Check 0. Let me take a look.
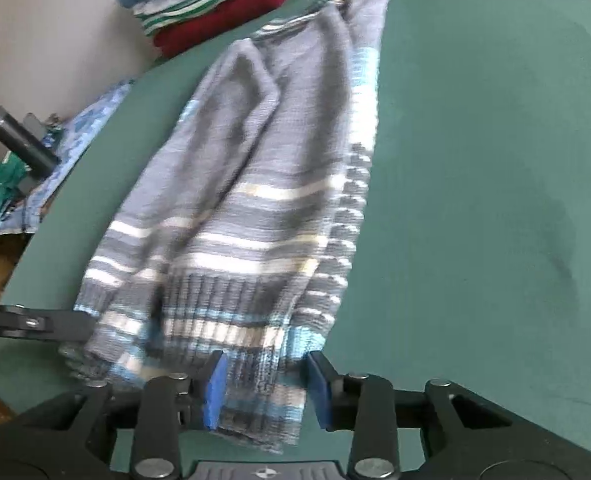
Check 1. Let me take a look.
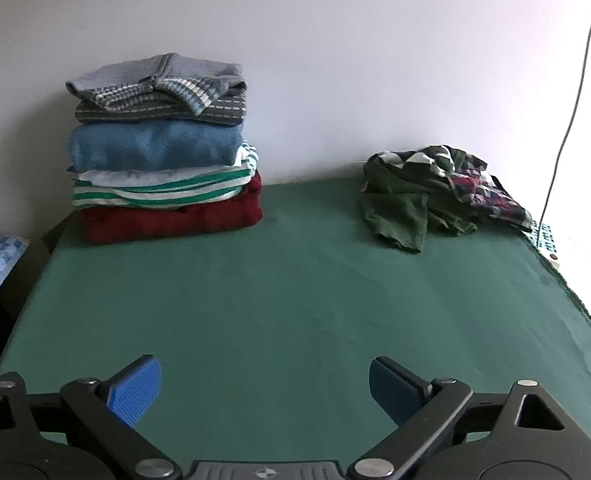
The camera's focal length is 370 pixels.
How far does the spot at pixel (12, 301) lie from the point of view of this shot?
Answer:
I'd say 67.9 centimetres.
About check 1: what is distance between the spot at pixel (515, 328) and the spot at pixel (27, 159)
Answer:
roughly 81.2 centimetres
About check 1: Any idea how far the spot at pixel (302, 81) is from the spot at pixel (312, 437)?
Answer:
My estimate is 52.4 centimetres.
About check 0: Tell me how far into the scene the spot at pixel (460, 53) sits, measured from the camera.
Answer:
25.0 centimetres from the camera.
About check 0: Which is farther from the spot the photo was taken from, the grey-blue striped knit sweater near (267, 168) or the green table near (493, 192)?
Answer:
Probably the grey-blue striped knit sweater.
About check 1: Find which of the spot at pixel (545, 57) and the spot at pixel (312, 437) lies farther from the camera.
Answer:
The spot at pixel (545, 57) is the farther one.
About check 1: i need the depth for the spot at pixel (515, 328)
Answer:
About 38.6 centimetres.
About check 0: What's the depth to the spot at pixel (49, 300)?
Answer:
I'd estimate 32.7 centimetres.
